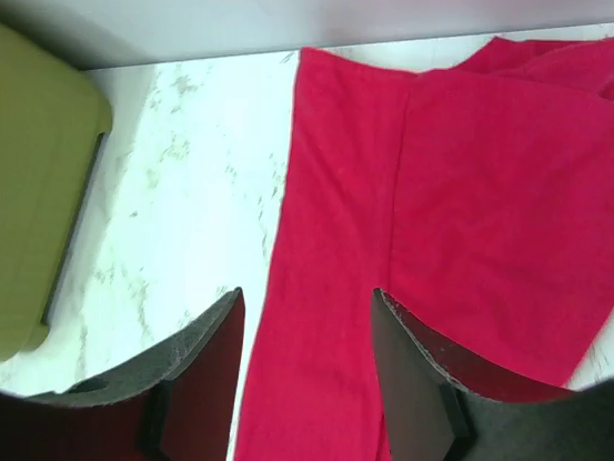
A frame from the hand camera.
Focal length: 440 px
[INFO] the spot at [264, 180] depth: 15.1 inches
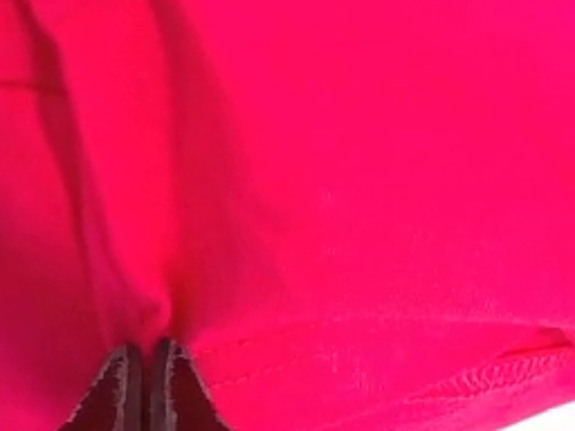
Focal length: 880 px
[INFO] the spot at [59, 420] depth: 5.5 inches
